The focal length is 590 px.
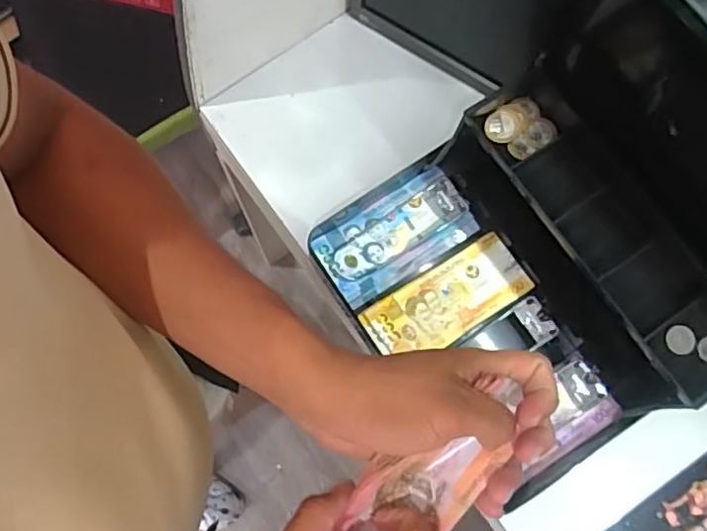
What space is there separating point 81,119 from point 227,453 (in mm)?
1098

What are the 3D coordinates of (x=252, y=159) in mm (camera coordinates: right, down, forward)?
(-107, -112, 621)

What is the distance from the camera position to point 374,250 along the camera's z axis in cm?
59.5

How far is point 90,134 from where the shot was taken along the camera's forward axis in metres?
0.34

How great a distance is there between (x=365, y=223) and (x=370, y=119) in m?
0.12

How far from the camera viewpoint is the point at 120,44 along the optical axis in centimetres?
118.1

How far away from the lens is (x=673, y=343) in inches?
19.48

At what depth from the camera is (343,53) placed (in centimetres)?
64.3

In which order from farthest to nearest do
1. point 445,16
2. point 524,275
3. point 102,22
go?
point 102,22, point 445,16, point 524,275

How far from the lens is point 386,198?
608 millimetres

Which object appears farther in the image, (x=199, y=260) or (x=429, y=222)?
(x=429, y=222)

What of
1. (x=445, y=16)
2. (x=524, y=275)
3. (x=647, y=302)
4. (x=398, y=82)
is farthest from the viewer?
(x=445, y=16)

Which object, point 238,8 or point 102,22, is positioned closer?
point 238,8

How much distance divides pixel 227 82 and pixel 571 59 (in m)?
0.34

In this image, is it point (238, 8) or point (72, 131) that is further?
point (238, 8)

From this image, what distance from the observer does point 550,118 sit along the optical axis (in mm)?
538

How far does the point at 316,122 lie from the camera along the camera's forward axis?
63.9 centimetres

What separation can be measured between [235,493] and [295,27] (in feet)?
3.26

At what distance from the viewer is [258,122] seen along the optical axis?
2.062ft

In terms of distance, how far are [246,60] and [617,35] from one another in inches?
13.66

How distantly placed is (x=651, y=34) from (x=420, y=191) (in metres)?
0.24

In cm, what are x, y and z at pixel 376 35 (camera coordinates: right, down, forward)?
(2.4, -24.8, 64.9)

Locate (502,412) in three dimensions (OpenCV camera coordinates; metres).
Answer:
(0.081, 0.081, 0.326)
